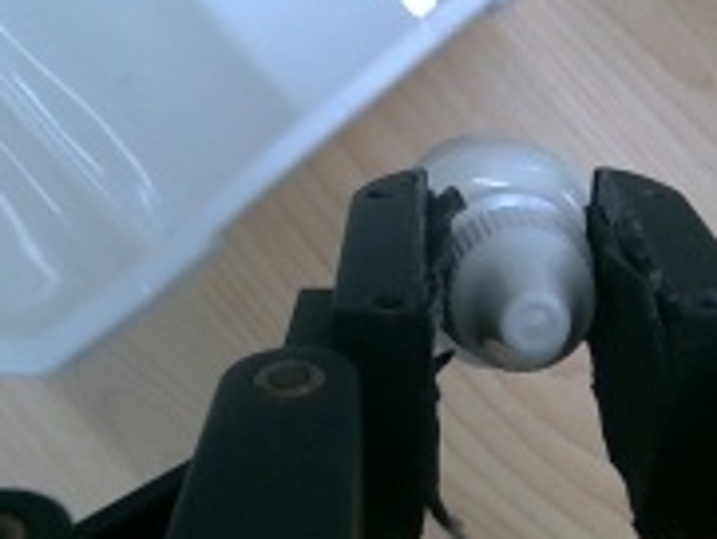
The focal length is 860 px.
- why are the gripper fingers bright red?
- They aren't red, they're black
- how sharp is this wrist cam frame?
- It's fairly soft and blurry overall, with little fine detail.
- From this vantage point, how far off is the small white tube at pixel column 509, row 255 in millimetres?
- About 95 mm
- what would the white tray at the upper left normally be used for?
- Holding or sorting small items
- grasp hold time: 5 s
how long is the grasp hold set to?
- 5 s
